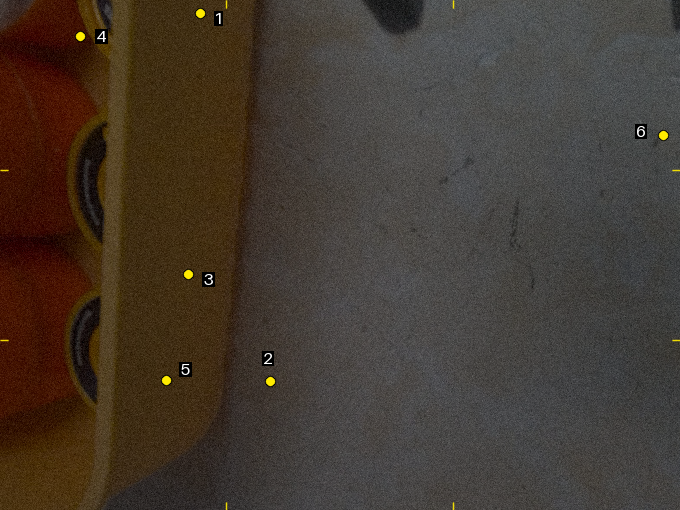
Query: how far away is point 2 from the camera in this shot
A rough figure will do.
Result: 10 in.
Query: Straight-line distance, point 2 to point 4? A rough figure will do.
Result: 6 in.
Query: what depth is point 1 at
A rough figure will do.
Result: 9 in.
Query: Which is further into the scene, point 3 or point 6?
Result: Point 3.
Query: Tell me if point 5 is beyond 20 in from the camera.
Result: No.
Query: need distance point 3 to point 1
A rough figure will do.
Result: 3 in.
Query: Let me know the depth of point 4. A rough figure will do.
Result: 11 in.
